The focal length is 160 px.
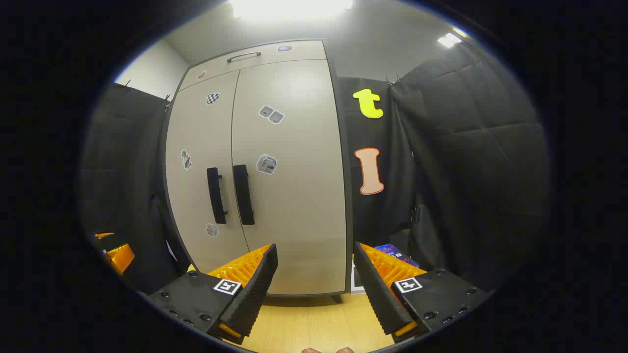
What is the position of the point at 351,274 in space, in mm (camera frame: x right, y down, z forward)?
(103, 313, 375)

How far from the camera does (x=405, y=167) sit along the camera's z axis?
897mm

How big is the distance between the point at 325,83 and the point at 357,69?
1.00 meters

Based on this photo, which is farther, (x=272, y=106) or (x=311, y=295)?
(x=311, y=295)

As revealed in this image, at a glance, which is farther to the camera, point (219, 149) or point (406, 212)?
point (406, 212)

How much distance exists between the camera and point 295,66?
31.6 centimetres

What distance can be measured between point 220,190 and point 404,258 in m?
0.74

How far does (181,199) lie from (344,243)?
0.48 meters

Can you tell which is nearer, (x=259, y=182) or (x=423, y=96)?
(x=259, y=182)

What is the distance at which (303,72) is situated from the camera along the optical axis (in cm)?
31.8

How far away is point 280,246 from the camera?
0.35m

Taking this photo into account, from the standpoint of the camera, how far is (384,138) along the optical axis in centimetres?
93.1

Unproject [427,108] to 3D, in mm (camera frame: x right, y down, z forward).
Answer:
(634, -464, 641)

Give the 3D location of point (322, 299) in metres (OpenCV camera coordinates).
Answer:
(0.029, 0.605, 0.509)

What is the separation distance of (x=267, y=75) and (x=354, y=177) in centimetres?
74.1

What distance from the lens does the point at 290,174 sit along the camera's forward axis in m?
0.34

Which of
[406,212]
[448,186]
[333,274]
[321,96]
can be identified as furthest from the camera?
[406,212]

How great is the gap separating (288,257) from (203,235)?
0.856ft

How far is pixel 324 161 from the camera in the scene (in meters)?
0.34

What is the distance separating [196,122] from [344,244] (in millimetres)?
550

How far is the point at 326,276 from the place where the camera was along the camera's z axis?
0.37 m

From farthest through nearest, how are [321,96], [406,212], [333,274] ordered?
1. [406,212]
2. [333,274]
3. [321,96]

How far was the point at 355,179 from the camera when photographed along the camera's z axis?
2.948 feet
